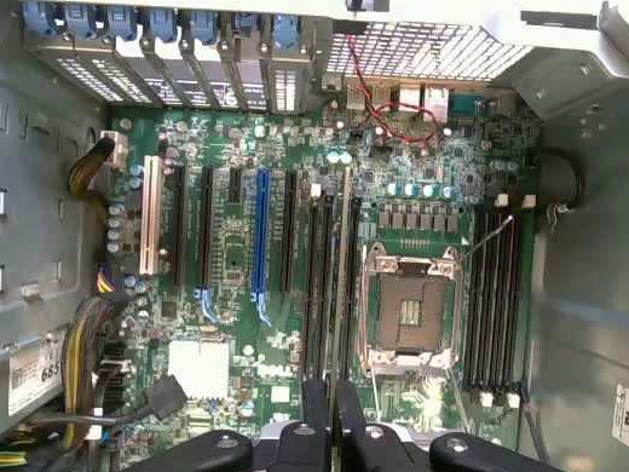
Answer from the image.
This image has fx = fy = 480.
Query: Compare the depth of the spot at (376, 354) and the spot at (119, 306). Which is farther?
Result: the spot at (376, 354)
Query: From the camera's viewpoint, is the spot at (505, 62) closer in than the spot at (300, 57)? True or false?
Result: false
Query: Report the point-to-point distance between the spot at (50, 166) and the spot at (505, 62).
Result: 10.8 inches
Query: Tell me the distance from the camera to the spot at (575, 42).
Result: 9.2 inches
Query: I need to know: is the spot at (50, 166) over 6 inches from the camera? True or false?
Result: true
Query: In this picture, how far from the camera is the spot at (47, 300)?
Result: 10.9 inches
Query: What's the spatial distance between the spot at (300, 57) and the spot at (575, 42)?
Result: 5.1 inches
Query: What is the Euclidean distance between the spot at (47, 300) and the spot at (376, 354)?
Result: 8.9 inches
